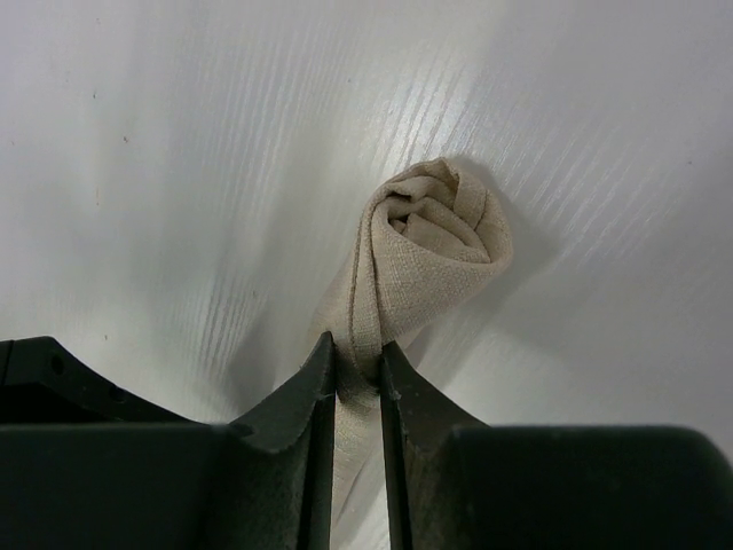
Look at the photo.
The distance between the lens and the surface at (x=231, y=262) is 21.2 centimeters.
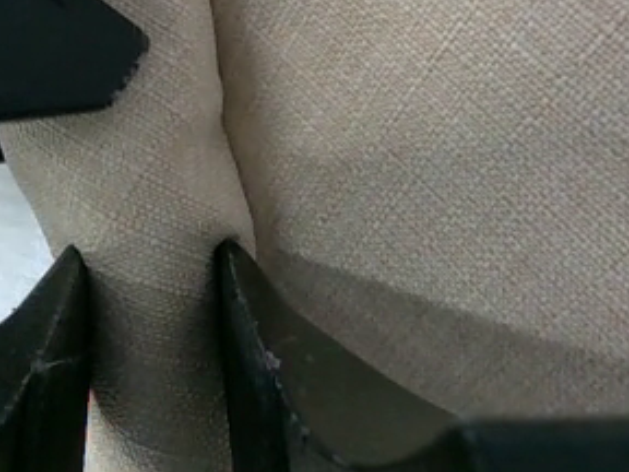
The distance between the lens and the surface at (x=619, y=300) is 11.8 centimeters.
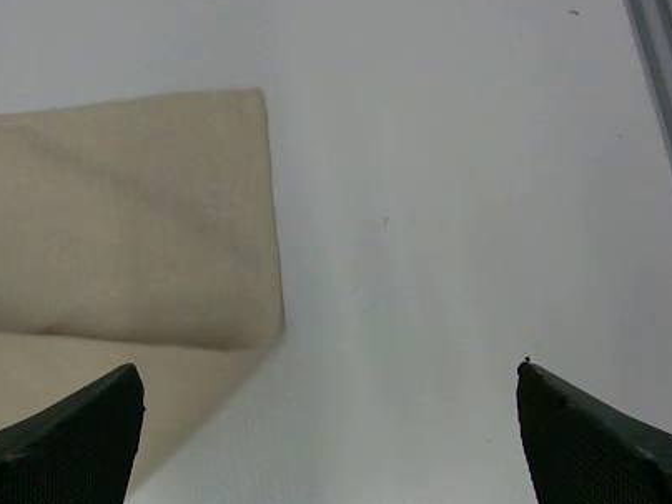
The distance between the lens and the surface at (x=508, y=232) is 38.7 centimeters.
